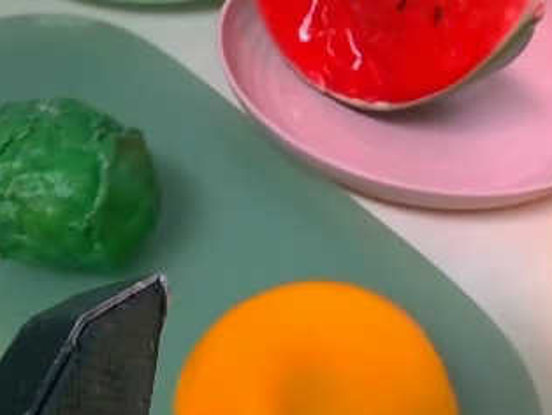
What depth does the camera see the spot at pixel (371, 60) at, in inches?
Roughly 11.9 inches.
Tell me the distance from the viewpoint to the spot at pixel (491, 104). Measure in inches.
It's roughly 12.9 inches from the lens.
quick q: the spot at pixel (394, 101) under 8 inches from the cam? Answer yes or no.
no
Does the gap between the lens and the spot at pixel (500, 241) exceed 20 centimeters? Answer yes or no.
yes
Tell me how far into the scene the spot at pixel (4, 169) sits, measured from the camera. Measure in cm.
It's roughly 21.3 centimeters from the lens.
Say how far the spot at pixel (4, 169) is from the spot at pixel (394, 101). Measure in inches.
That's roughly 6.3 inches.
